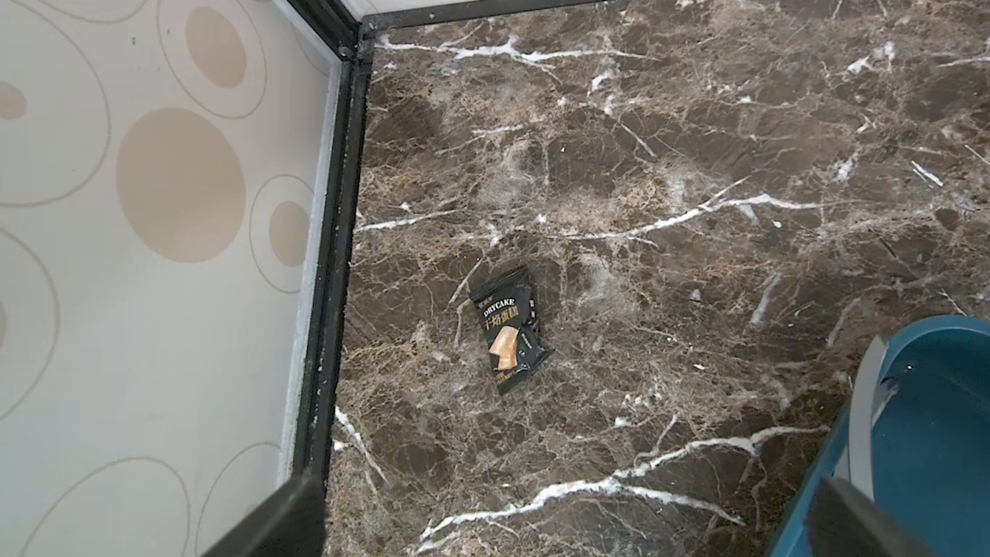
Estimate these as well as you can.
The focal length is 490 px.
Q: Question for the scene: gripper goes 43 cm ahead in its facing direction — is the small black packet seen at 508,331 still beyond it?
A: Nope.
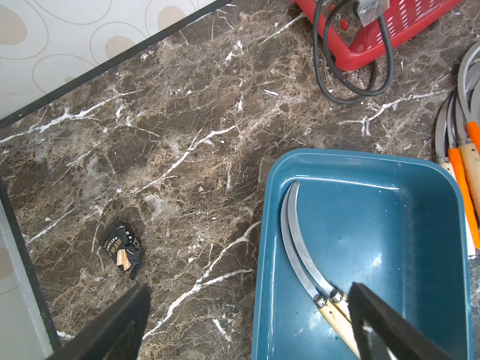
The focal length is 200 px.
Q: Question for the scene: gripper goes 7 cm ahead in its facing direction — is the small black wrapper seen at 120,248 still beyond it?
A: Yep.
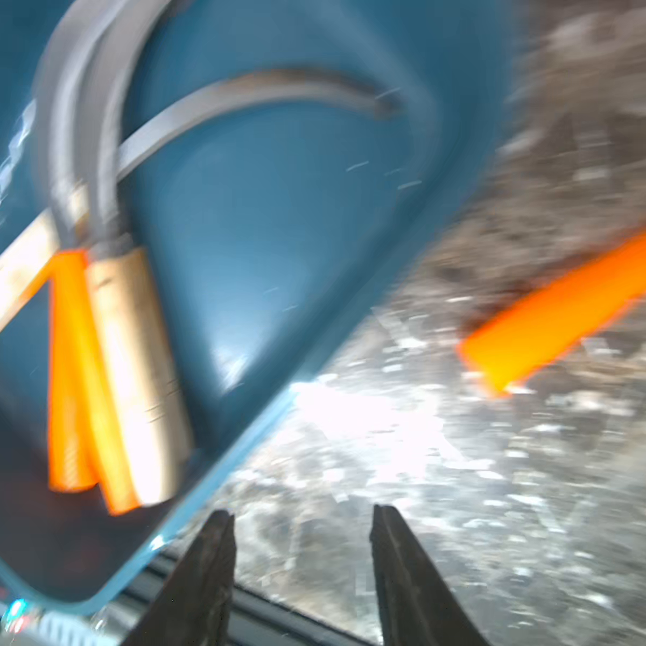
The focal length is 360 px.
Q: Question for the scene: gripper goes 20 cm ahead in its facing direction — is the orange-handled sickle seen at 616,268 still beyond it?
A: Nope.
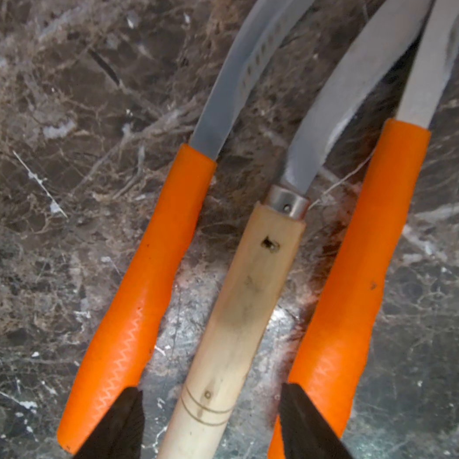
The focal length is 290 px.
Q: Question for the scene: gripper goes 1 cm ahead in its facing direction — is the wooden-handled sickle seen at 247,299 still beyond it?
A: Yep.
